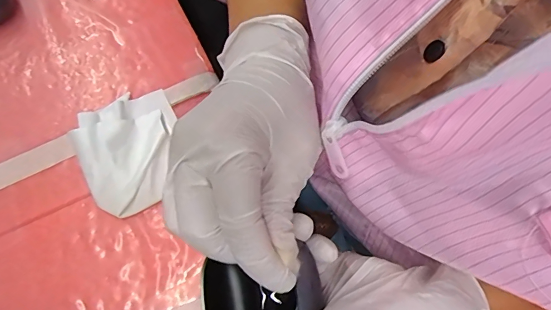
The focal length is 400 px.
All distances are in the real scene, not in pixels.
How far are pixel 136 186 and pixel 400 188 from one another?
17.6 cm

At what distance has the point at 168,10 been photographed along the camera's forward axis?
0.34 metres

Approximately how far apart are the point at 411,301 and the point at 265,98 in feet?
0.39

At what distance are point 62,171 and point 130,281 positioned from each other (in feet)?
0.31

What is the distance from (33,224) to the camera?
0.27 meters

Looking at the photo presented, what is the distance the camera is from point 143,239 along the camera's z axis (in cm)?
26.6

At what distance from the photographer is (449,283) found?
19.9 cm

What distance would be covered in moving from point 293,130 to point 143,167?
13.3 cm

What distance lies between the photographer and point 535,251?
144 mm

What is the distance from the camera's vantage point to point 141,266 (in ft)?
0.85

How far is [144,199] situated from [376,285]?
16.2cm

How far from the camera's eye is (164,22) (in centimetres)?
33.6

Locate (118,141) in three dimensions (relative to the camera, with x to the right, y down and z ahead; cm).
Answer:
(-11.1, -0.9, 28.1)

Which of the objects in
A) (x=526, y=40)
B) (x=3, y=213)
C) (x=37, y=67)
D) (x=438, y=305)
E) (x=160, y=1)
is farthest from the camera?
(x=160, y=1)

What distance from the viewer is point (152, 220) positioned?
27.3 cm

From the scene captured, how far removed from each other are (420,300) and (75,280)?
20.7 cm

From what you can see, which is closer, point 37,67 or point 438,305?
point 438,305

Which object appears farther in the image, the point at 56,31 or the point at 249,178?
the point at 56,31

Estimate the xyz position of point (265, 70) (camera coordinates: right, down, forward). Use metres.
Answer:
(-0.005, -0.043, 0.204)

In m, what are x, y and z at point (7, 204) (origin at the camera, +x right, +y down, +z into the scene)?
(-0.183, 0.034, 0.273)

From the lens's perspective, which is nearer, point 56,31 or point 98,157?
point 98,157

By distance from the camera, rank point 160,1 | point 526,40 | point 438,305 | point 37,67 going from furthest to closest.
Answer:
point 160,1 > point 37,67 > point 438,305 > point 526,40

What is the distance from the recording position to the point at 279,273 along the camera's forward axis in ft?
0.60
